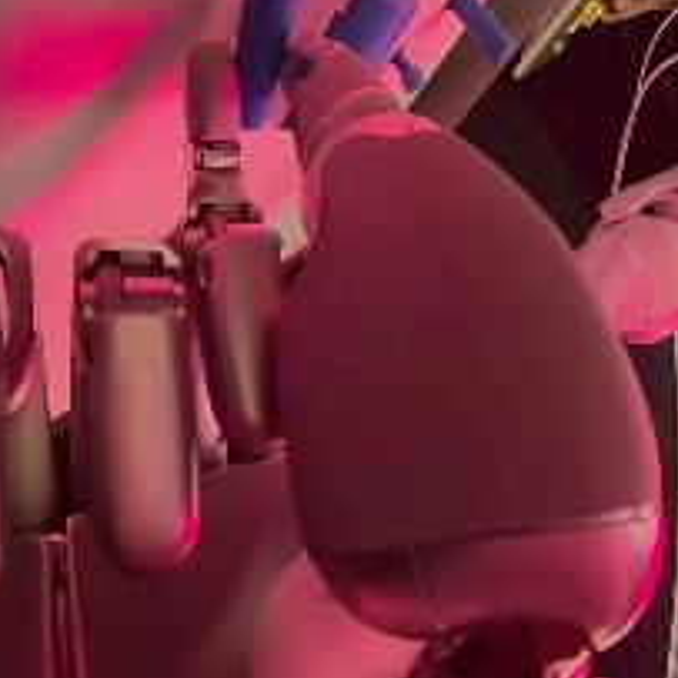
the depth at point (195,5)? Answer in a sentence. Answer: Point (195,5) sits 10.4 centimetres from the camera.
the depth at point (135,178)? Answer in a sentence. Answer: Point (135,178) sits 15.0 centimetres from the camera.
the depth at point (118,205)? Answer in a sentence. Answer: Point (118,205) sits 15.4 centimetres from the camera.
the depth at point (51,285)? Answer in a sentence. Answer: Point (51,285) sits 15.8 centimetres from the camera.
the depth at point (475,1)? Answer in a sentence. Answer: Point (475,1) sits 21.6 centimetres from the camera.
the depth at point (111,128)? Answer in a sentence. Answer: Point (111,128) sits 11.9 centimetres from the camera.
